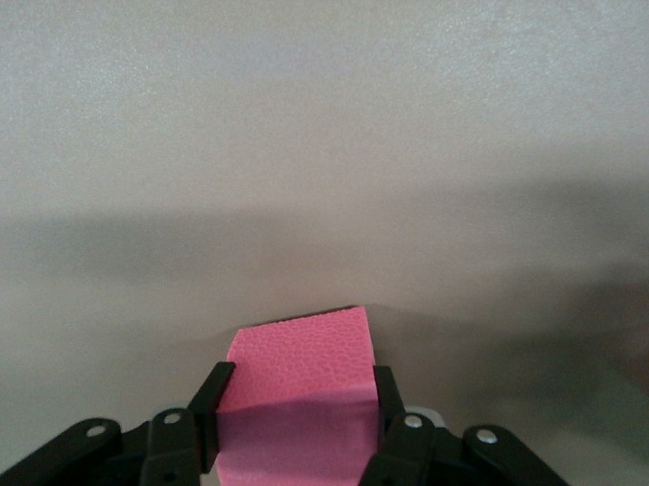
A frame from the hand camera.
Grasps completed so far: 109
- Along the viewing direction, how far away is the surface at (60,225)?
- About 0.175 meters.
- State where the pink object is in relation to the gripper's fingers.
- The pink object is between the two black gripper fingers.
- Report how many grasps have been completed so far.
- 109 grasps have been completed so far.
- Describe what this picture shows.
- A black two-fingered gripper holds a pink, textured block in front of a plain, pale, slightly shiny surface with soft shadows on it.
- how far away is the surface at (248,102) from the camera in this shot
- About 0.160 meters.
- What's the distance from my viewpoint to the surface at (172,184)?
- About 0.169 meters.
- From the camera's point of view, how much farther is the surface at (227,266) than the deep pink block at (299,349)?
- About 0.029 meters.
